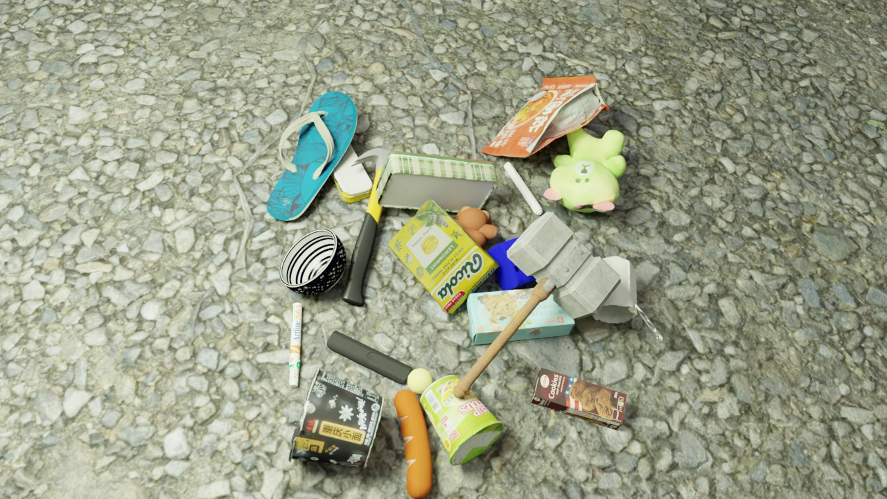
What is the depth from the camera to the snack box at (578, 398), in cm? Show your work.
Opposite edges: (535, 384), (624, 412)
Actual size across the line of sight ~ 15.0 cm
Apparent size = sqrt((624 - 535)**2 + (412 - 384)**2) = 93 px
Focal length ~ 640 px
Depth = focal length * actual size / apparent size = 640 * 15.0 / 93 = 103.2 cm
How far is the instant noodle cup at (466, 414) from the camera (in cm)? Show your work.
Opposite edges: (443, 377), (481, 453)
Actual size across the line of sight ~ 13.0 cm
Apparent size = sqrt((481 - 443)**2 + (453 - 377)**2) = 85 px
Depth = focal length * actual size / apparent size = 640 * 13.0 / 85 = 97.9 cm
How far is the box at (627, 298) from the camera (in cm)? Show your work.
Opposite edges: (603, 258), (662, 340)
Actual size across the line of sight ~ 17.1 cm
Apparent size = sqrt((662 - 603)**2 + (340 - 258)**2) = 101 px
Depth = focal length * actual size / apparent size = 640 * 17.1 / 101 = 108.4 cm
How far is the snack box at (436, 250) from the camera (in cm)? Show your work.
Opposite edges: (407, 223), (474, 291)
Actual size across the line of sight ~ 16.8 cm
Apparent size = sqrt((474 - 407)**2 + (291 - 223)**2) = 95 px
Depth = focal length * actual size / apparent size = 640 * 16.8 / 95 = 113.2 cm
